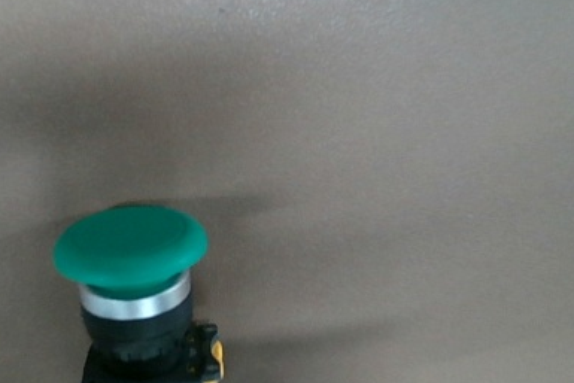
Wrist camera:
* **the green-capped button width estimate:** 38 mm
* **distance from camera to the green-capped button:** 142 mm
